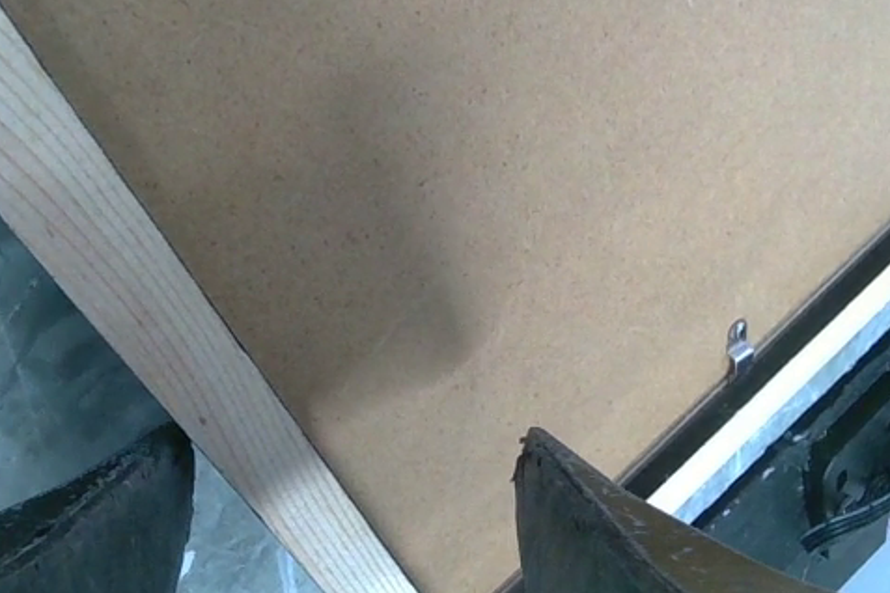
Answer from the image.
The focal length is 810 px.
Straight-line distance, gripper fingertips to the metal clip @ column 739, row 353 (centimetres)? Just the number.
13.0
